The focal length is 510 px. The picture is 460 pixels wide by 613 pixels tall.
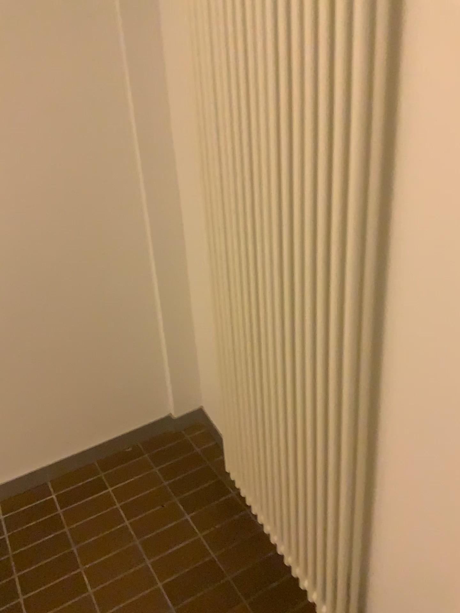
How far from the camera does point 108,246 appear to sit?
202cm

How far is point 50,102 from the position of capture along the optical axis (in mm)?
1734

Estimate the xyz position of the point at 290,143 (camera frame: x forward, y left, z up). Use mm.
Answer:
(1025, -122, 313)

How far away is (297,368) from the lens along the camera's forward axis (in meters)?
1.22

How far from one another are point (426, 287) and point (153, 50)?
1.39m

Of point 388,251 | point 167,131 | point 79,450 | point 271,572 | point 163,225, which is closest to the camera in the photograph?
point 388,251

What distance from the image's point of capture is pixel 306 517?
1354mm

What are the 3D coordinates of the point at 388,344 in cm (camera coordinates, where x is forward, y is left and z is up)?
(102, -32, -9)

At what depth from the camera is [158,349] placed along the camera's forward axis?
227cm

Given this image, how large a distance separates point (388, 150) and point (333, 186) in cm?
11

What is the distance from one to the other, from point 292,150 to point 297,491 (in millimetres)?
893

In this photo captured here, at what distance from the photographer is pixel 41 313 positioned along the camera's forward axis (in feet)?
6.43

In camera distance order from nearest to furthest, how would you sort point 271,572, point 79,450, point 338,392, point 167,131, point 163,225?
point 338,392
point 271,572
point 167,131
point 163,225
point 79,450

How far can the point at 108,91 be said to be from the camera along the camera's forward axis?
1819 mm

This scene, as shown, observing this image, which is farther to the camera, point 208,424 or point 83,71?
point 208,424

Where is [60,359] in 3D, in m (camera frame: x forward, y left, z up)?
(2.06, 0.68, -0.24)

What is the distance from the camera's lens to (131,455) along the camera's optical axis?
7.50ft

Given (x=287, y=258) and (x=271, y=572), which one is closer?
(x=287, y=258)

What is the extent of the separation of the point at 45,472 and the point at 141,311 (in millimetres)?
802

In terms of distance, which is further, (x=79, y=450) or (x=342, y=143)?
(x=79, y=450)

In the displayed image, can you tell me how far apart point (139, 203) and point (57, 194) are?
1.02ft

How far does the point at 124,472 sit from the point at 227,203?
1362 millimetres

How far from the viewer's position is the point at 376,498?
1.17 m
